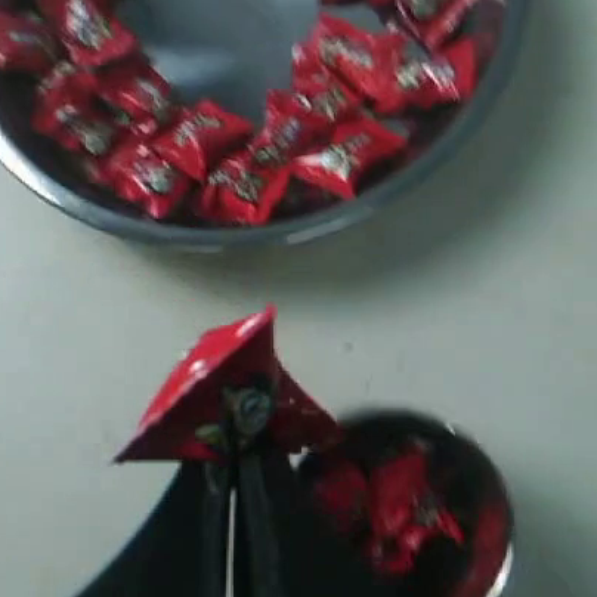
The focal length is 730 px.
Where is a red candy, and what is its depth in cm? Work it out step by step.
Position in the image: (207, 132)
Opposite edges: (175, 164), (227, 112)
Size in pixels = √((227 - 175)² + (164 - 112)²) = 74 px
Physical size ≈ 3.3 cm
Depth = focal length × physical size / size in pixels = 730 × 3.3 / 74 = 32.6 cm
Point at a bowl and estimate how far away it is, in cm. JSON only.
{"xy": [217, 33], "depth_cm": 33.1}
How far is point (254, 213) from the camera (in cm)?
28.7
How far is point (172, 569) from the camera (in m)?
0.077
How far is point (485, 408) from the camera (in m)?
0.285
